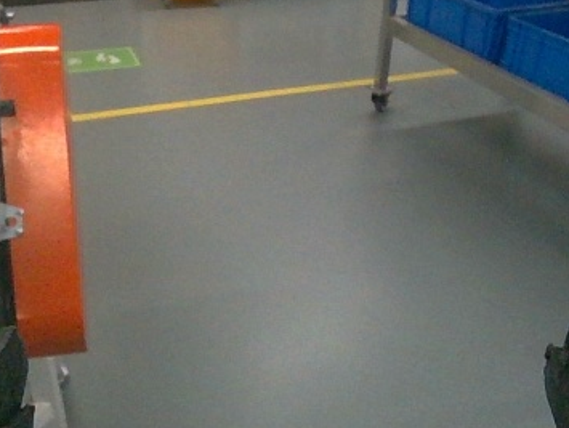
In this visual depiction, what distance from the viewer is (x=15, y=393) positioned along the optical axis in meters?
0.118

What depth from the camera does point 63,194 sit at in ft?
2.618

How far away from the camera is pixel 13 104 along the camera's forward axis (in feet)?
2.555

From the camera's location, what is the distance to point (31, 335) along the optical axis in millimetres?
801

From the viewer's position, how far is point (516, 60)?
1910mm

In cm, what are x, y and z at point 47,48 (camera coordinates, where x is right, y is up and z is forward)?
(-30.2, 21.1, 80.1)

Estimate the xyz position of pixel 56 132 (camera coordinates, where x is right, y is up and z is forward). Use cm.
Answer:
(-28.7, 10.3, 79.7)

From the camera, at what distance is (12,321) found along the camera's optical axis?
31.87 inches

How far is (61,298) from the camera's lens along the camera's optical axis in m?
0.806

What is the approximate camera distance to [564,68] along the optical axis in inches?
69.38

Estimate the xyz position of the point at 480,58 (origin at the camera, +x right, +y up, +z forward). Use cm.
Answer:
(59.9, 48.0, 202.2)

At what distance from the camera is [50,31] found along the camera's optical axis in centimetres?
81.7
